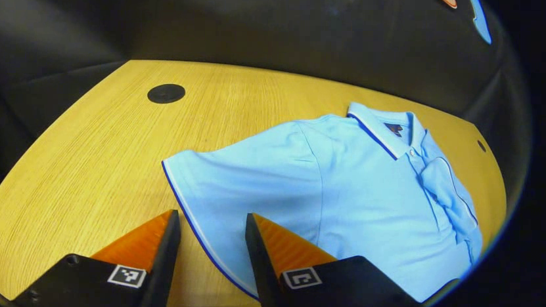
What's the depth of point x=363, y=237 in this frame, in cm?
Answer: ~17 centimetres.
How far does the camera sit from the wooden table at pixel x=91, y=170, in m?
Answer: ~0.14 metres.
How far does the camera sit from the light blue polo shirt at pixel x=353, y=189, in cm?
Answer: ~21 centimetres.
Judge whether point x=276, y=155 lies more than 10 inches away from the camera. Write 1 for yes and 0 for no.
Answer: 0
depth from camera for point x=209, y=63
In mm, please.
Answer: ~341 millimetres.
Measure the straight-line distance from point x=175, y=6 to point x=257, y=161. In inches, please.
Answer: ~12 inches.
